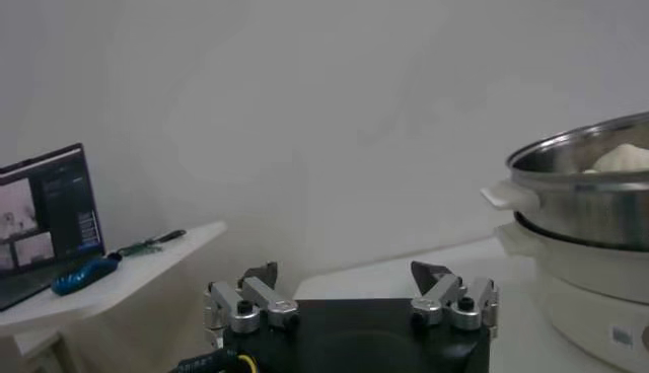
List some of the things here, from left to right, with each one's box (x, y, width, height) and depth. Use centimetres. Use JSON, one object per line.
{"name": "black laptop", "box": [0, 144, 104, 167], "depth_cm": 74.1}
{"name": "blue computer mouse", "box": [51, 254, 71, 42], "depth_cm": 52.2}
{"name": "white electric steamer pot", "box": [481, 114, 168, 259], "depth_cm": 31.4}
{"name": "stainless steel steamer basket", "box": [482, 113, 167, 138], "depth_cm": 33.3}

